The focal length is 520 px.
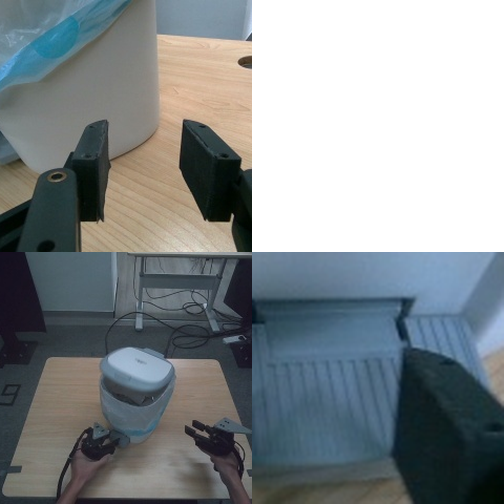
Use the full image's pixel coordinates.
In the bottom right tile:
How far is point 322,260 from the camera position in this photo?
0.111 m

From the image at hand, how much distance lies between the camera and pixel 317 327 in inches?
4.52

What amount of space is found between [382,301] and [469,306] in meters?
0.022

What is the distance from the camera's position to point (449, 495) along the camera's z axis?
0.083 meters

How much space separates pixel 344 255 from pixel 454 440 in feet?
0.163

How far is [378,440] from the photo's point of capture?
10.4 cm

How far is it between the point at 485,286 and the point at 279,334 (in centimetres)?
5.0

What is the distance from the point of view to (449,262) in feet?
0.395

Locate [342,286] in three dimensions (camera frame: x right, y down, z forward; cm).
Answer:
(-0.9, -2.1, 12.0)

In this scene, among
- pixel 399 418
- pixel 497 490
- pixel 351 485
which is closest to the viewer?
pixel 497 490

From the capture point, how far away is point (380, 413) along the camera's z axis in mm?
106

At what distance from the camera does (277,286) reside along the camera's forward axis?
0.379ft

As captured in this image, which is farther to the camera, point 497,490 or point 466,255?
point 466,255

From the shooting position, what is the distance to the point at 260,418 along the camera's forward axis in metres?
0.099

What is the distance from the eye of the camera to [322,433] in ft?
0.331

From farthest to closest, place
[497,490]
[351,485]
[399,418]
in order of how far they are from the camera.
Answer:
[351,485], [399,418], [497,490]

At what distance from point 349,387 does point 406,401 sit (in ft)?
0.048

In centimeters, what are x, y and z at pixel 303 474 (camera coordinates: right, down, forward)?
(-1.5, 1.9, 10.1)

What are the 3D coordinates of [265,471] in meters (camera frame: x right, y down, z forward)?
(-0.022, 0.018, 0.097)

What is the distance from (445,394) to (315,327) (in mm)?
39

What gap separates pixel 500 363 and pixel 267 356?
8.5 centimetres

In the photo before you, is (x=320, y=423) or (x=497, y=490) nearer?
(x=497, y=490)
